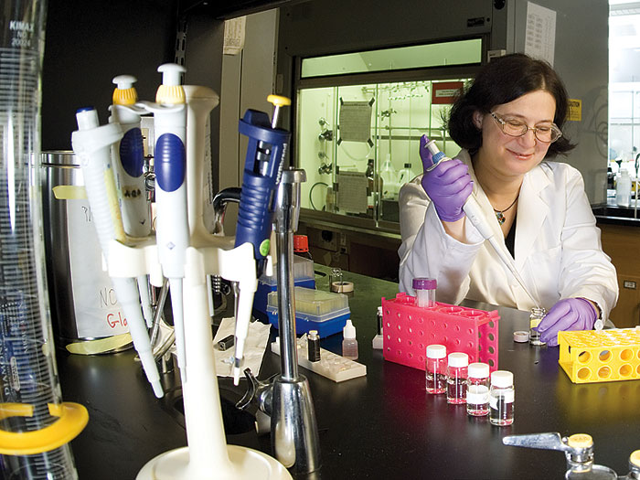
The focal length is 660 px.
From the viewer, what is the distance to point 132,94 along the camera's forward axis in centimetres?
69

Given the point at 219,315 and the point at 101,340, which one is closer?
the point at 101,340

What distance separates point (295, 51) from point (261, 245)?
4.01m

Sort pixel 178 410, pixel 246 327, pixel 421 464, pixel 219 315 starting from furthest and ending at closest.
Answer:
pixel 219 315 > pixel 178 410 > pixel 421 464 > pixel 246 327

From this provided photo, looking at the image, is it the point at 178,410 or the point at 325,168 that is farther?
the point at 325,168

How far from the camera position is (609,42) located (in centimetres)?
394

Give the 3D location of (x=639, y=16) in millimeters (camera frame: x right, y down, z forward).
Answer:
(2020, -1410, 4176)

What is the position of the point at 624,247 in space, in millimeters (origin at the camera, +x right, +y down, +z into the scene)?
(1541, 37, 3348)

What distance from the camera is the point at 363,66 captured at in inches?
165

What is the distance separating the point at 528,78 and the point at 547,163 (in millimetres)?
420

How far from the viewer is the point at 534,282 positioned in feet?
7.09

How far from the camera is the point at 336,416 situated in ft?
3.27

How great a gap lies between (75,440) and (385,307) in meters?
0.59

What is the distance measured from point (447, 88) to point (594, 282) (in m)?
1.99

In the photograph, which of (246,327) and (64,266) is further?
(64,266)

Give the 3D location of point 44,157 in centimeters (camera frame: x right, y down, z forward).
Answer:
(-52, -16, 126)

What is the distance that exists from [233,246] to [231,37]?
1488 millimetres

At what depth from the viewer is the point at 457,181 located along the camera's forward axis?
5.15 feet

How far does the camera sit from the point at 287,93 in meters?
4.64

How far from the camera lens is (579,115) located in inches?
141

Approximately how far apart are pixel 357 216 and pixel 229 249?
367 centimetres

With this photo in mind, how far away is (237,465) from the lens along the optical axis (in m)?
0.75

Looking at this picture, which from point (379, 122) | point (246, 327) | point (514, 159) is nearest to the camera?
point (246, 327)
